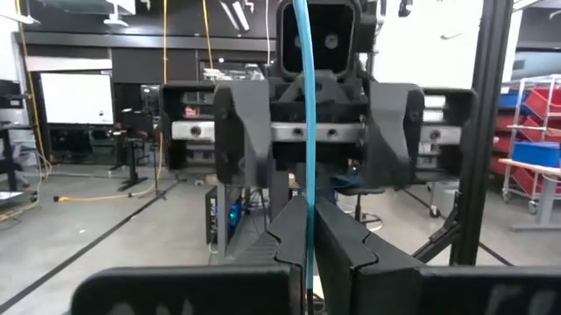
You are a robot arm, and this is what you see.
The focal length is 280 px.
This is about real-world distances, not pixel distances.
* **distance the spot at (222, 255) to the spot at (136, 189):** 2.56 m
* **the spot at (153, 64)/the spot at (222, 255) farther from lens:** the spot at (153, 64)
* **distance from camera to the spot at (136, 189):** 3.97 m
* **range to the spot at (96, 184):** 4.14 m
